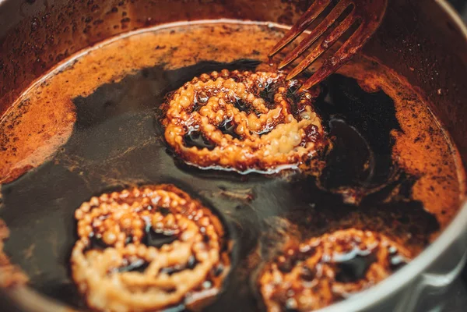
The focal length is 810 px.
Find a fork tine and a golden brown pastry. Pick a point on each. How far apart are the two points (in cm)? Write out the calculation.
Fork tine: pixel (324, 45), depth ≈ 38.7 cm
Golden brown pastry: pixel (244, 122), depth ≈ 37.2 cm
Gap across the image ≈ 5.3 cm
Depth gap = 38.7 - 37.2 = 1.5 cm
Distance = √(gap across the image² + depth gap²) = √(5.3² + 1.5²) = 5.5 cm
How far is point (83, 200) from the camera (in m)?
0.35
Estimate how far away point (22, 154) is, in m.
0.37
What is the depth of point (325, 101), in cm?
39.2
